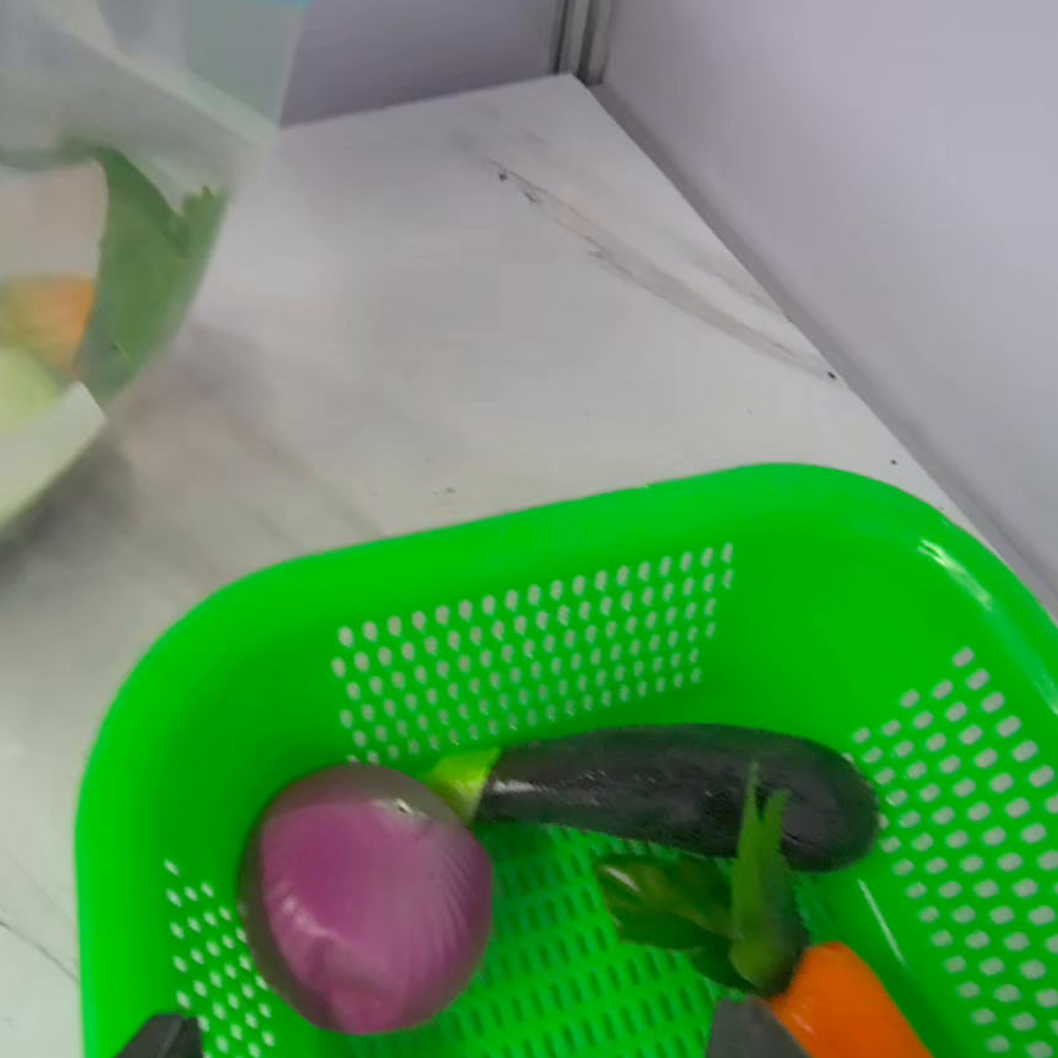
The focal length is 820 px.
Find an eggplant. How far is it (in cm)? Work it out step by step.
Pixel: (650, 783)
Edges: (457, 755), (877, 814)
Apparent size = √((877 - 457)² + (814 - 755)²) = 424 px
Physical size ≈ 13.8 cm
Depth = focal length · physical size / apparent size = 820 · 13.8 / 424 = 26.7 cm
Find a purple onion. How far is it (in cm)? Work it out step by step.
Pixel: (367, 874)
Edges: (241, 899), (491, 899)
Apparent size = 491 - 241 = 250 px
Physical size ≈ 6.9 cm
Depth = focal length · physical size / apparent size = 820 · 6.9 / 250 = 22.6 cm
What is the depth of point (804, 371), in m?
0.426
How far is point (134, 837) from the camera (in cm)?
19.7
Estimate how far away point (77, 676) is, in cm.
31.7
